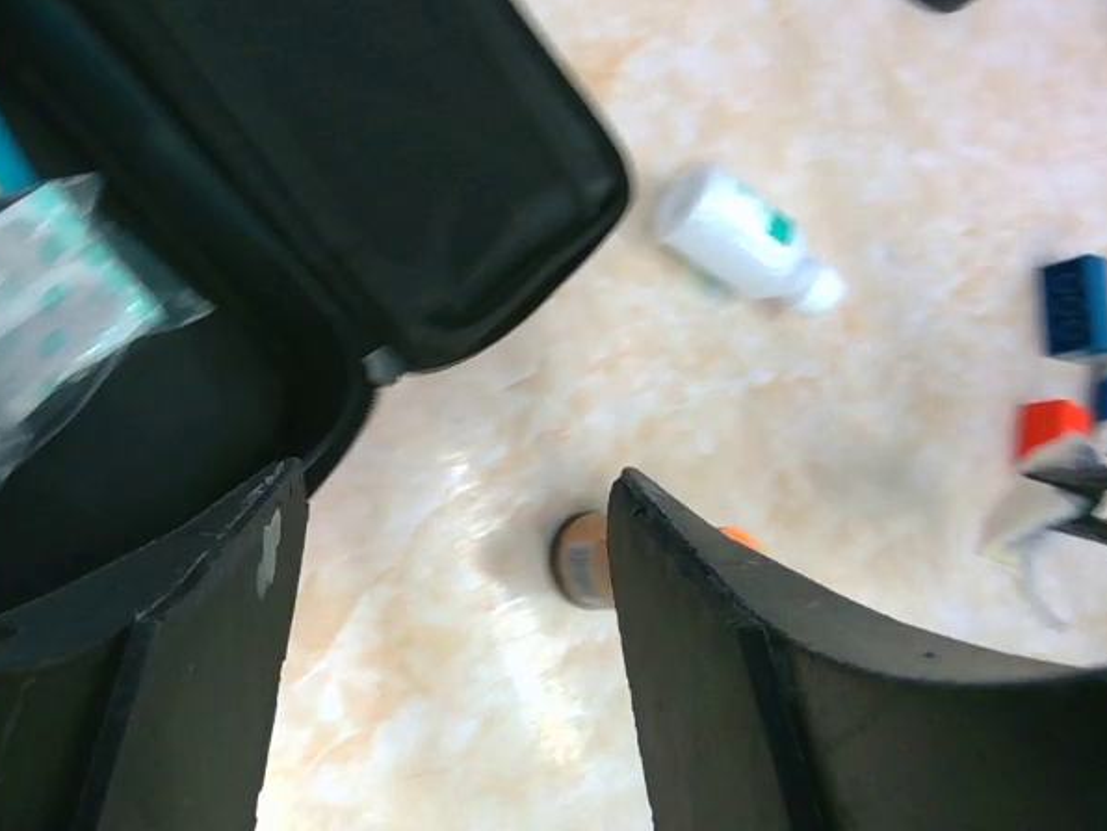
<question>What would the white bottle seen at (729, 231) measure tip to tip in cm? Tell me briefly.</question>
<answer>It's 10.7 centimetres long.</answer>
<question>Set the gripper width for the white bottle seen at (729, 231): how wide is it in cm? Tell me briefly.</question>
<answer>Maybe 4.4 centimetres.</answer>
